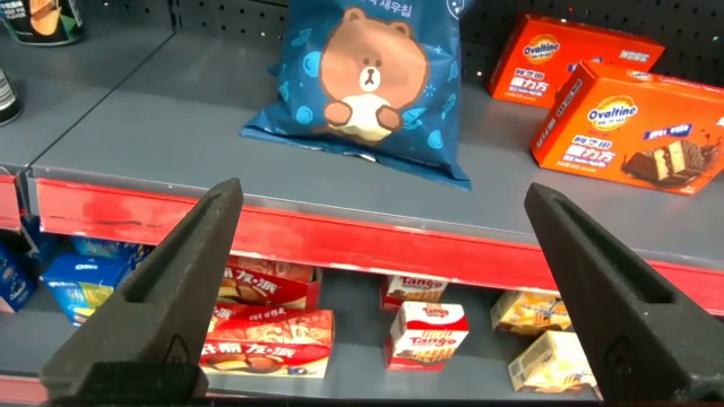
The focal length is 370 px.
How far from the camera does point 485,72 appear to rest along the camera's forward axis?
480 millimetres

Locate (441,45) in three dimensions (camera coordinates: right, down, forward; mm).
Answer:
(55, -109, 256)

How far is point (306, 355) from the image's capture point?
0.50 metres

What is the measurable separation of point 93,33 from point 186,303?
457mm

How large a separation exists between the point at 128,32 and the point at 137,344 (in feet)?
1.54

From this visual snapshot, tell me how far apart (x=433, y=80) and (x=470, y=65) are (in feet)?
0.83

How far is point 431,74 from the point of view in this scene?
0.26 m

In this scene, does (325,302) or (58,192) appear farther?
(325,302)

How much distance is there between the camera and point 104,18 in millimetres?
424

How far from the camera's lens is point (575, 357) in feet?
1.74

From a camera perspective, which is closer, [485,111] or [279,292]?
[485,111]

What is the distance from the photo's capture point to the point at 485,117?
418mm

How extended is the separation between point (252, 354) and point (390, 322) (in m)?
0.24

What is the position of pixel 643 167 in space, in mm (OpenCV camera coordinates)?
(268, -34, 352)

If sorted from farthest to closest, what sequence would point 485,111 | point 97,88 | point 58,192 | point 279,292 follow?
point 279,292
point 485,111
point 97,88
point 58,192

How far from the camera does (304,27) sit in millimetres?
278

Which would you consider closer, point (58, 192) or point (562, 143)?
point (58, 192)

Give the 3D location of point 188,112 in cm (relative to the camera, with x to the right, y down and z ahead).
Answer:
(-15.3, -8.0, 32.4)

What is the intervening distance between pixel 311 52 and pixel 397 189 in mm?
123

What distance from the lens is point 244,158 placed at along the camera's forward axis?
0.29 metres

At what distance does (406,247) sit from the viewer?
0.924 feet

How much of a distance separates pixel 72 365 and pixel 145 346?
11 mm

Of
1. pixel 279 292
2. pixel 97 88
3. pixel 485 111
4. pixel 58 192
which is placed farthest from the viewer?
pixel 279 292
